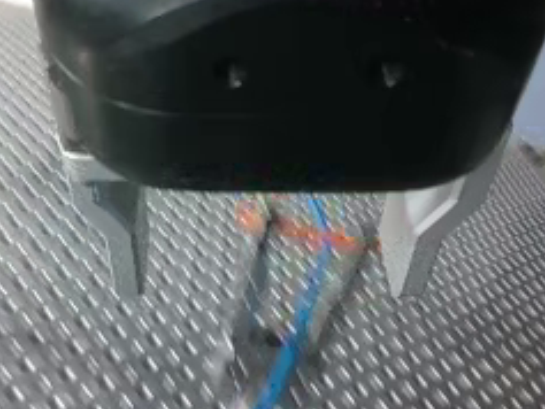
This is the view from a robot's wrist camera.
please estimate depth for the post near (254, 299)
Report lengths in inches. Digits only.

17.3

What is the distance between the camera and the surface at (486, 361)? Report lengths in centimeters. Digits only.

46.1

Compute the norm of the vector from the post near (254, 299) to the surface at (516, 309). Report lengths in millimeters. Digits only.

212

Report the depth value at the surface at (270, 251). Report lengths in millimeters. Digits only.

494

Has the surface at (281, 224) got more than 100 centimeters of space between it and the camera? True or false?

false

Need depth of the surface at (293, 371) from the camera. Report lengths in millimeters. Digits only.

393

